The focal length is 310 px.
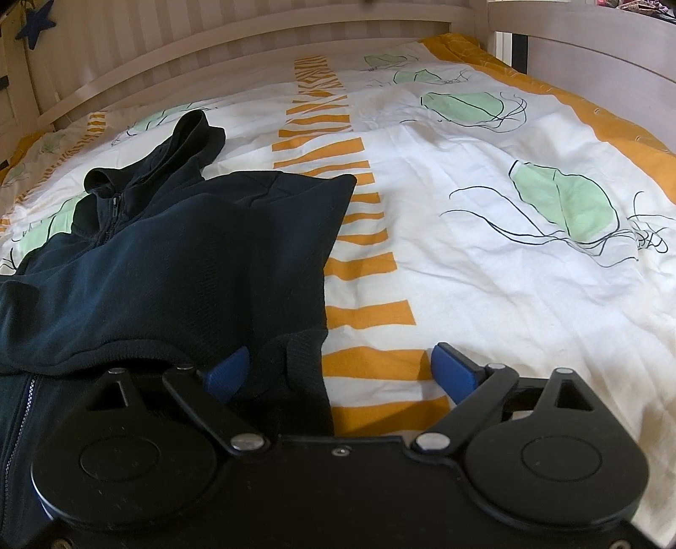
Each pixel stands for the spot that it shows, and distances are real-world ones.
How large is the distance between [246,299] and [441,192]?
0.168 metres

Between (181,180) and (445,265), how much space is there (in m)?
0.272

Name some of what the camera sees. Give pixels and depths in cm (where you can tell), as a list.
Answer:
- hoodie (178,262): 14.2 cm
- side rail (592,47)
- pale wooden slatted headboard (211,55): 86.0 cm
- duvet (486,254): 17.6 cm

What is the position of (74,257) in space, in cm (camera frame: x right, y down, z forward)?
(-26.9, -1.9, 23.2)

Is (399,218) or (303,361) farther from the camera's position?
(399,218)

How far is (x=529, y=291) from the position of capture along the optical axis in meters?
0.146

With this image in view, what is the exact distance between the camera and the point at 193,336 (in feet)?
0.384

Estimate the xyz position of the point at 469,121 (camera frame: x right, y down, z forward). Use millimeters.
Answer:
(169, -206, 358)

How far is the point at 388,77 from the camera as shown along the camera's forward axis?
0.601 m

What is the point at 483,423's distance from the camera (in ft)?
0.201

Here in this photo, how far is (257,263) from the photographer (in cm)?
17.1

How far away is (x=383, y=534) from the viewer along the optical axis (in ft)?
0.115

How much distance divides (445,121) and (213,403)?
1.316ft

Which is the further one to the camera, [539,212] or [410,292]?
[539,212]

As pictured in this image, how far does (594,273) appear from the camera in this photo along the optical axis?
13.5 centimetres

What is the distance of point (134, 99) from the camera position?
87.2cm

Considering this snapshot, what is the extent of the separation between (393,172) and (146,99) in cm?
114.2

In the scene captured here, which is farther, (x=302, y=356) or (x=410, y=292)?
(x=410, y=292)
